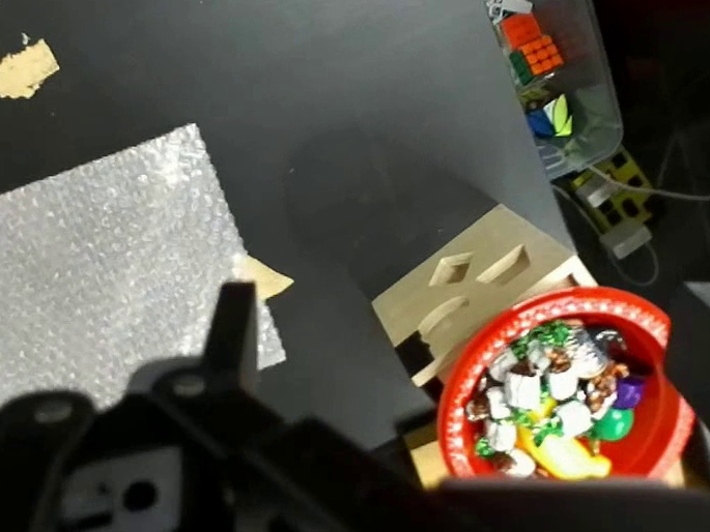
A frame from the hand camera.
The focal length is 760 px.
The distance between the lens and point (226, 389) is 12 cm.
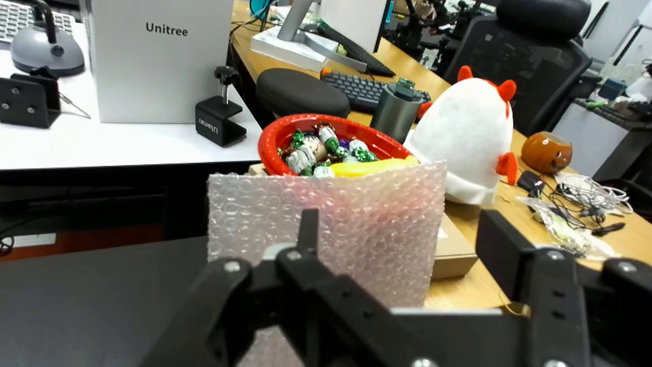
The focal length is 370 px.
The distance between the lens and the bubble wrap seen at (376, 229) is 29 cm.
